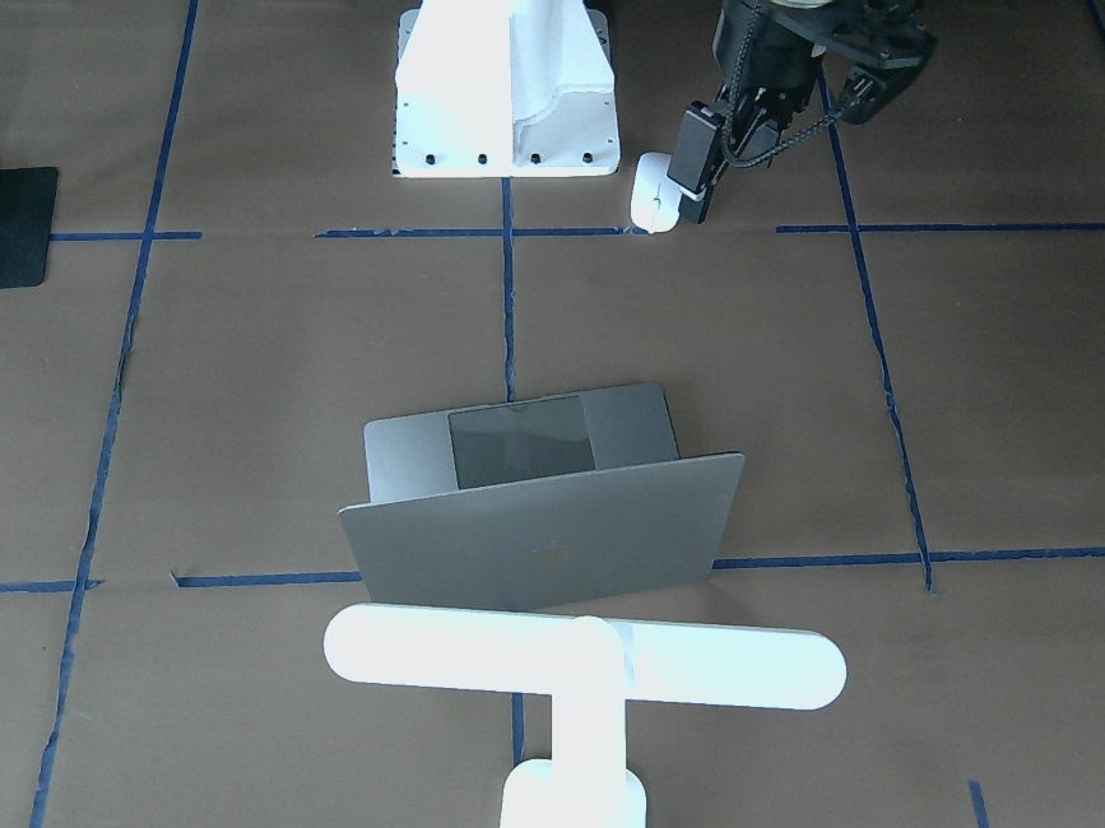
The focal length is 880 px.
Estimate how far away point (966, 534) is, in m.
0.875
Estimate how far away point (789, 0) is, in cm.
53.9
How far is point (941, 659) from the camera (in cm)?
81.8
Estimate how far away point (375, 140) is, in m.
1.041
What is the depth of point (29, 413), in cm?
88.3
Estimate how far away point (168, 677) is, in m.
0.782
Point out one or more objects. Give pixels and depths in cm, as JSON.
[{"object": "grey laptop", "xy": [571, 499], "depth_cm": 66.5}]
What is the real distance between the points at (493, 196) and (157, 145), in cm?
39.4
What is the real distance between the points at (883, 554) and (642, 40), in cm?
72.0
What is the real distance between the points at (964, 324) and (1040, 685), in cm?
39.4
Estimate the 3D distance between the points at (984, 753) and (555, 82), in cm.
84.9
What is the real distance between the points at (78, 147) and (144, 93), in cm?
10.7
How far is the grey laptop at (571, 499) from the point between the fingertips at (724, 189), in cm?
27.6
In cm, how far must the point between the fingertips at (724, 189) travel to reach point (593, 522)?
28.4
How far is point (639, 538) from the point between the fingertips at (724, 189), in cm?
29.0
